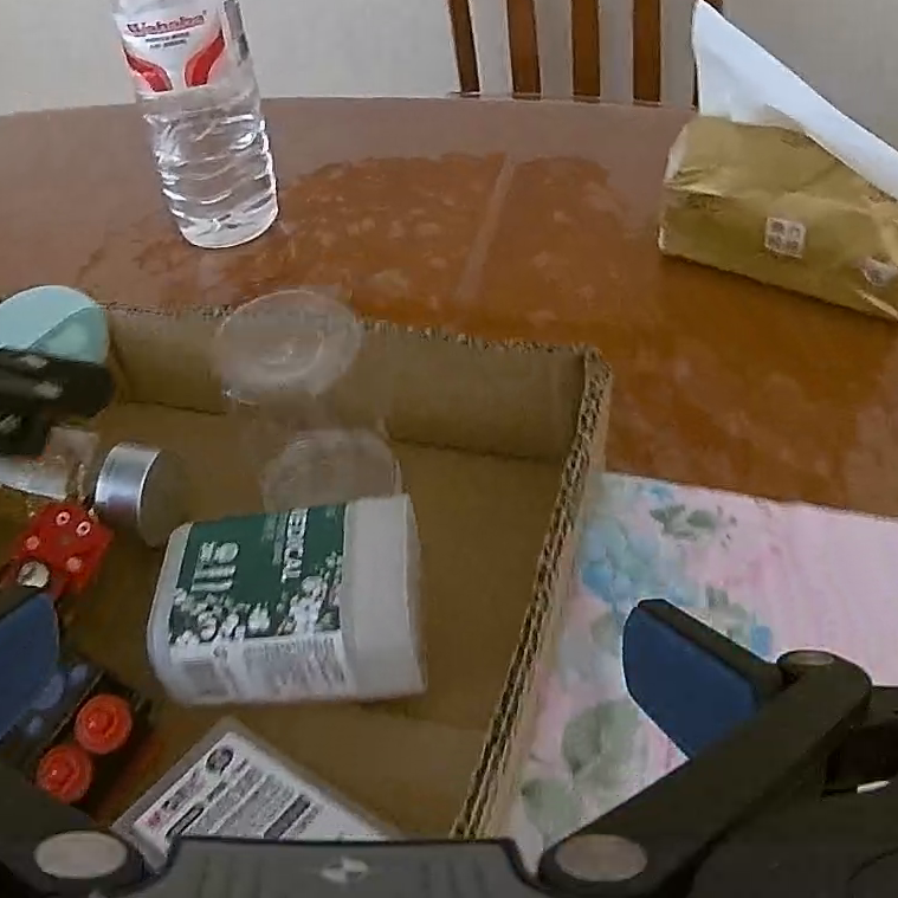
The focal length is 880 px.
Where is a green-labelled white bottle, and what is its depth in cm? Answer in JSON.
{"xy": [289, 603], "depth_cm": 26.1}
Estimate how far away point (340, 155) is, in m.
0.55
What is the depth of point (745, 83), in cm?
35.5
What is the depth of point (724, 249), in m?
0.40
